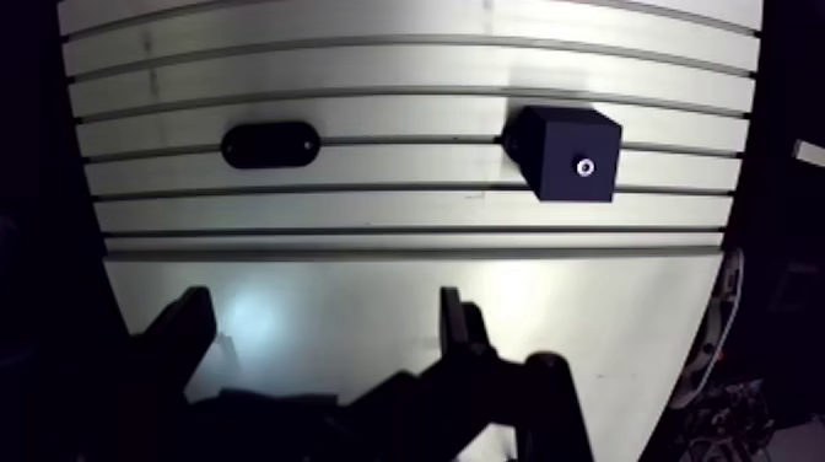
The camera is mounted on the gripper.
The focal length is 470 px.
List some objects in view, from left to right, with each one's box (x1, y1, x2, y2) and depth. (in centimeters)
1. black oval plate: [221, 122, 320, 170], 44.6 cm
2. black box: [502, 107, 621, 202], 39.4 cm

